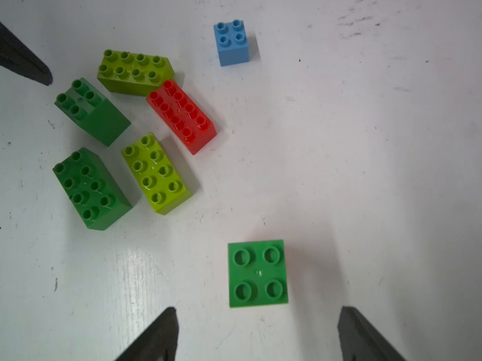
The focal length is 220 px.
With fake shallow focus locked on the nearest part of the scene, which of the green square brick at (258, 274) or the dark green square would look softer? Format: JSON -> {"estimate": "the dark green square"}
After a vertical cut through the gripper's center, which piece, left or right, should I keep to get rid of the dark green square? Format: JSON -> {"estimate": "right"}
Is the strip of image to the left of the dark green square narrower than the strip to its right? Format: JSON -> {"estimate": "yes"}
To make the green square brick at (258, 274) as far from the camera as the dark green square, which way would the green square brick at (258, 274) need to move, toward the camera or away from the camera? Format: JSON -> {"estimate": "away from the camera"}
